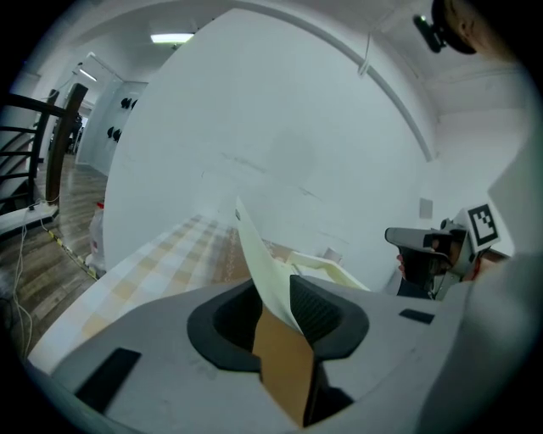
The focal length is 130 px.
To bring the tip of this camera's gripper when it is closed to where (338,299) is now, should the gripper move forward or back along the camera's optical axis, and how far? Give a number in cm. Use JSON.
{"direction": "back", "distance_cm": 4.7}

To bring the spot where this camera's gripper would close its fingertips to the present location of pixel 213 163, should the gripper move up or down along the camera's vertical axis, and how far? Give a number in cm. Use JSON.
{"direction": "up", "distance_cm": 27.2}

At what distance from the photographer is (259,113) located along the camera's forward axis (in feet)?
1.54

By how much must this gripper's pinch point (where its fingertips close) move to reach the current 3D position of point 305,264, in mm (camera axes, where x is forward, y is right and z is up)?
(355, 116, -137)

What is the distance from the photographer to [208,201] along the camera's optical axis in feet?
1.67

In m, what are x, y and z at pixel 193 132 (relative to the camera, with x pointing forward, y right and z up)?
(0.434, -0.336, 0.351)

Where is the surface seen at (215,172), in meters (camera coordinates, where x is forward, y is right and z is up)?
(0.492, -0.243, 0.180)

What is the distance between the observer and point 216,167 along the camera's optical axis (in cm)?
48.9

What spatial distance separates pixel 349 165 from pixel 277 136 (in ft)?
1.37

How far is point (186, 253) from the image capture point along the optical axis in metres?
0.27

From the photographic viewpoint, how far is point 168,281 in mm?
170

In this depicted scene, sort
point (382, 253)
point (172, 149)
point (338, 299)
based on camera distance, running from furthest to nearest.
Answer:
1. point (382, 253)
2. point (172, 149)
3. point (338, 299)

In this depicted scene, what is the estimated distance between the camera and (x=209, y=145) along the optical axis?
18.20 inches

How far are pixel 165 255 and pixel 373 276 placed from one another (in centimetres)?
137.0

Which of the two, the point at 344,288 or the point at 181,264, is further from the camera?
the point at 181,264

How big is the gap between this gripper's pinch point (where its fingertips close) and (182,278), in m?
0.21

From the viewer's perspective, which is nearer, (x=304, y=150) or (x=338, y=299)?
(x=338, y=299)

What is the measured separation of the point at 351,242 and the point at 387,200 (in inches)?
16.64

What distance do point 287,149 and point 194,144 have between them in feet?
1.31

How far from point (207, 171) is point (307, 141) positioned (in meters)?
0.47

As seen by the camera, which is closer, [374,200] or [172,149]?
[172,149]

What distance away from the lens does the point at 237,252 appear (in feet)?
1.26

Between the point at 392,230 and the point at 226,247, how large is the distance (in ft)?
1.34

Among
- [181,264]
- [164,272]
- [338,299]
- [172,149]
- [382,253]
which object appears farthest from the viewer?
[382,253]

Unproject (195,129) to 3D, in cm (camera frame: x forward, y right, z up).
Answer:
(43.2, -32.9, 36.6)

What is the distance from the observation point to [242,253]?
0.39 metres

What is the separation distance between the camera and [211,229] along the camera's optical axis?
45.1cm
